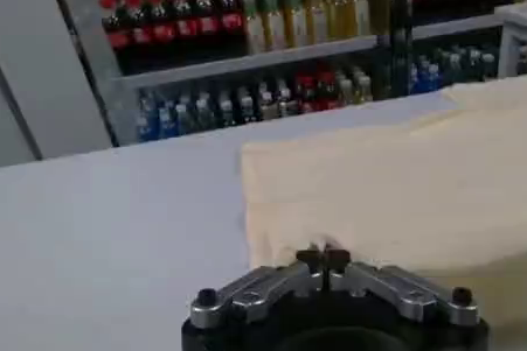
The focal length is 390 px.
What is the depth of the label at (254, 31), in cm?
124.3
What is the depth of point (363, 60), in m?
1.458
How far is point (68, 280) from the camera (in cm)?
33.8
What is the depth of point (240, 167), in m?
0.482
